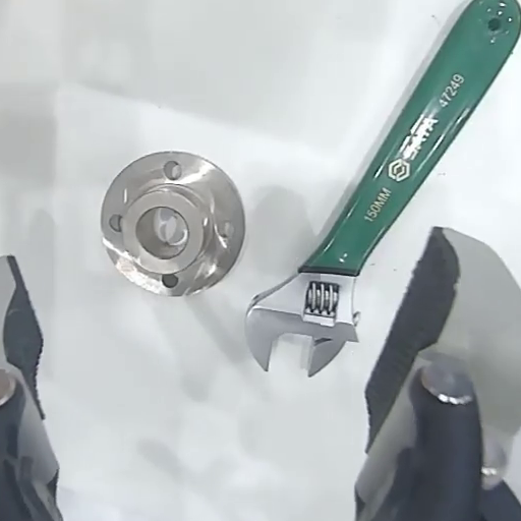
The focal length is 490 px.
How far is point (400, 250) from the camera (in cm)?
18.4
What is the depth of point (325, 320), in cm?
18.5
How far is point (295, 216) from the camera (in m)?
0.186
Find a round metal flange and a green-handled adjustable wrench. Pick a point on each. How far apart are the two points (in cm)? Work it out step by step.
Round metal flange: at (173, 216), depth ≈ 18.6 cm
Green-handled adjustable wrench: at (313, 305), depth ≈ 18.5 cm
Difference in the image plane ≈ 6.3 cm
Depth difference = 18.6 − 18.5 = 0.1 cm
Straight-line distance = √(difference in the image plane² + depth difference²) = √(6.3² + 0.1²) = 6.3 cm
